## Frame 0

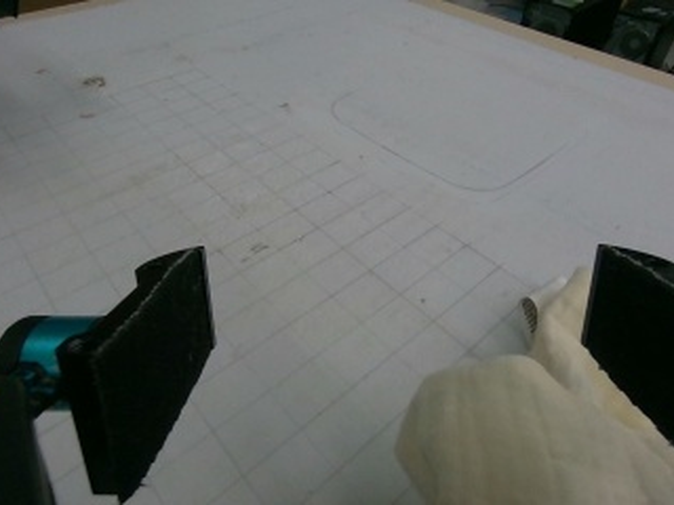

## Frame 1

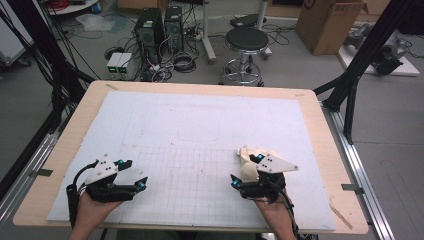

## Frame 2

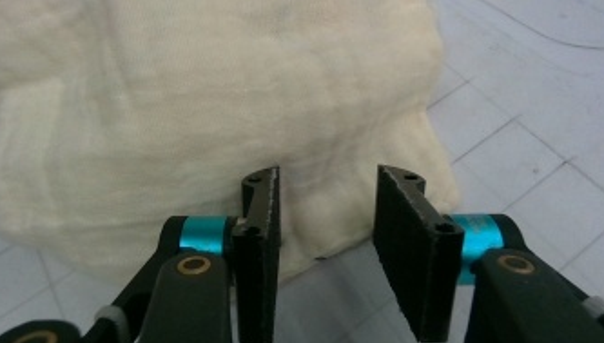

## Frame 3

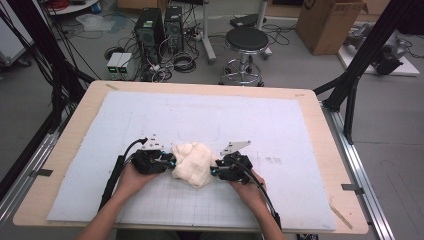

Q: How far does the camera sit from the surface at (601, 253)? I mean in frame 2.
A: 105 millimetres.
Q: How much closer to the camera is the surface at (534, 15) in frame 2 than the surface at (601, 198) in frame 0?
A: 106 millimetres.
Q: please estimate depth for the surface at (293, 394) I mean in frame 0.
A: 172 millimetres.
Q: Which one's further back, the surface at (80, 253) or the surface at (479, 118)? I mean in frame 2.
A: The surface at (479, 118).
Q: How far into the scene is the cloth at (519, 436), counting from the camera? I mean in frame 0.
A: 103 millimetres.
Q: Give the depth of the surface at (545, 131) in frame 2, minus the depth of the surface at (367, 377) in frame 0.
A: -52 millimetres.
